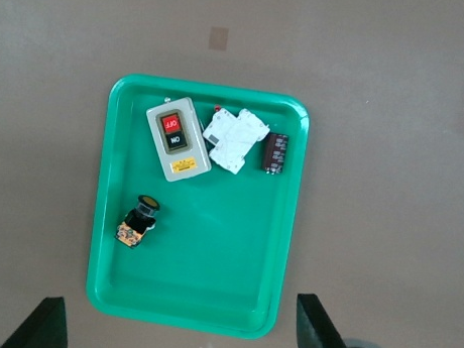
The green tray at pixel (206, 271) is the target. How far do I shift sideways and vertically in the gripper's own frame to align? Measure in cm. right: 0.7, then down: 13.6
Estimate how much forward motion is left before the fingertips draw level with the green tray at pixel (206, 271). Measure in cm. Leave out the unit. 37.6
